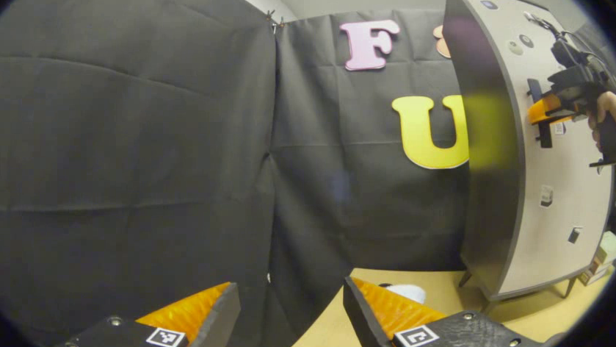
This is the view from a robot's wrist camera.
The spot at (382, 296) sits 11.8 cm from the camera.
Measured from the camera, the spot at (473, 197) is 59.8 cm away.
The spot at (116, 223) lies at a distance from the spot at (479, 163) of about 101.0 cm.
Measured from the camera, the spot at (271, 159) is 103.1 cm away.
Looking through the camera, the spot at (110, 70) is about 41.4 cm away.
